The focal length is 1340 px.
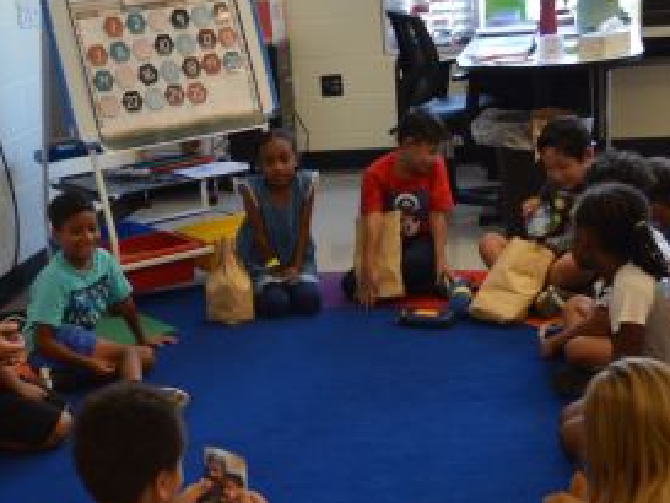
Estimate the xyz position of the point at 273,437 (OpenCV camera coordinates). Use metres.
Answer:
(-0.17, 0.52, 3.69)

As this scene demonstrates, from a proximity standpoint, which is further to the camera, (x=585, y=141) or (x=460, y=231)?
(x=460, y=231)

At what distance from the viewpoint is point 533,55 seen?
619 centimetres

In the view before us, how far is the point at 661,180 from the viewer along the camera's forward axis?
410 centimetres

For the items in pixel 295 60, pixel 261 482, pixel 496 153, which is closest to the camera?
pixel 261 482

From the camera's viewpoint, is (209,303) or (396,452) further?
(209,303)

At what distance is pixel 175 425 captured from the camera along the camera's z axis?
204cm

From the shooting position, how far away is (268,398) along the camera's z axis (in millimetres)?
4010

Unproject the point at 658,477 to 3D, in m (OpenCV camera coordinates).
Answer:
(0.51, 0.36, 2.12)

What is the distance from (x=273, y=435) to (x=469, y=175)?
12.5 feet

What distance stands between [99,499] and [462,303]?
276 centimetres

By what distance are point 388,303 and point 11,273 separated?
1660 millimetres

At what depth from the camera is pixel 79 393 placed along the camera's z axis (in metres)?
4.13

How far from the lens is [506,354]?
427cm

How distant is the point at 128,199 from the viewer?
679cm

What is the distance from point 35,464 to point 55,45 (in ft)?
7.10

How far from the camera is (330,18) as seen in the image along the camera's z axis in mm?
7502

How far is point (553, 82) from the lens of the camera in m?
6.08

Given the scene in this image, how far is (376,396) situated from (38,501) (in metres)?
1.11

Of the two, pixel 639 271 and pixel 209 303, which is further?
pixel 209 303

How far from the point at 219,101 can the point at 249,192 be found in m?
0.72

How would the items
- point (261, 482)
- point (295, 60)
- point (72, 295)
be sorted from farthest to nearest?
point (295, 60)
point (72, 295)
point (261, 482)

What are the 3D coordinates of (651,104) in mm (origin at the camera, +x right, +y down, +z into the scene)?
(1705, -789, 7444)
